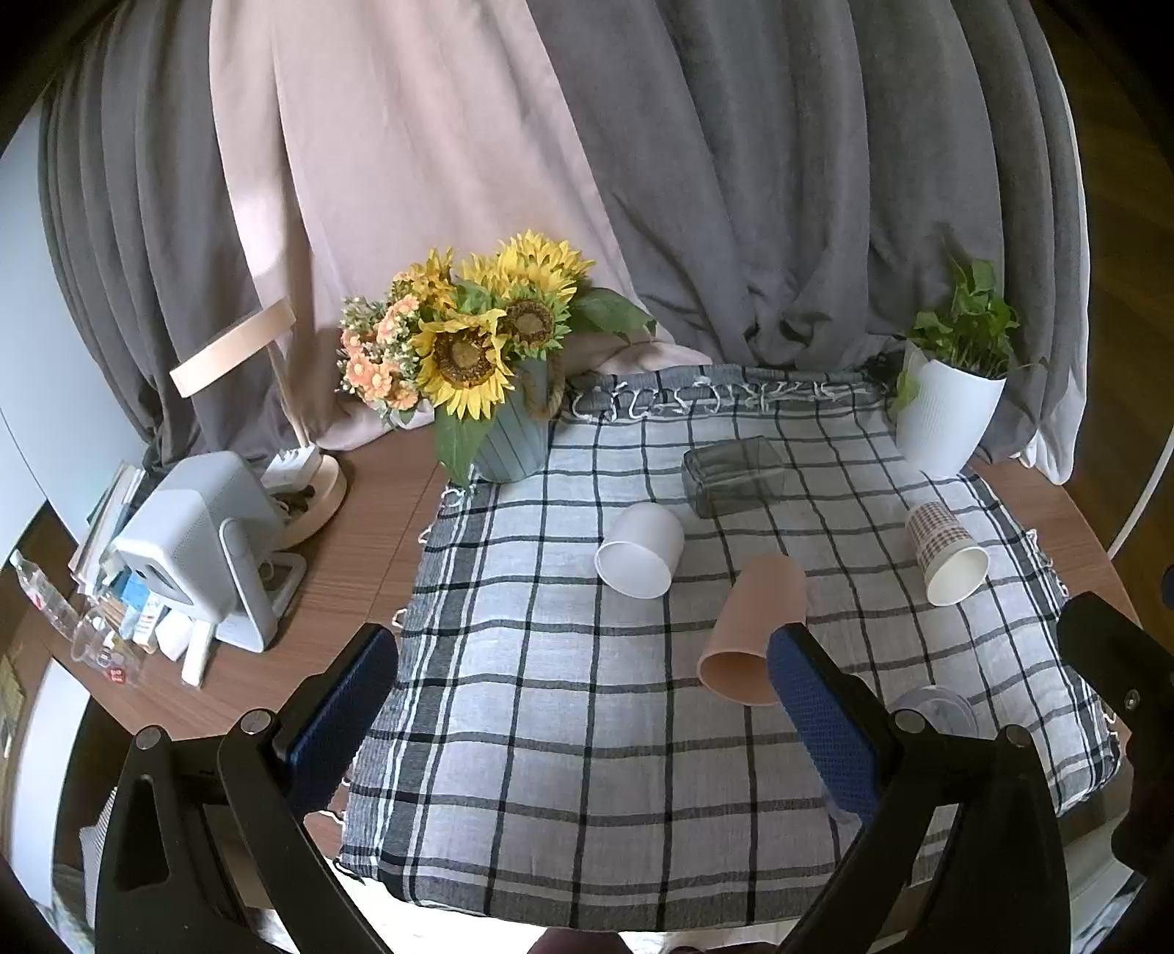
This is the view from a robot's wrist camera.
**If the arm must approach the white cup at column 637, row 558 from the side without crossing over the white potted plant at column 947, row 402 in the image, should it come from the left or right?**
left

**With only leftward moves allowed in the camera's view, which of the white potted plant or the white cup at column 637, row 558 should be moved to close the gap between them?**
the white potted plant

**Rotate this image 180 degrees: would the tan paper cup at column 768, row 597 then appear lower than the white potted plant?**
no

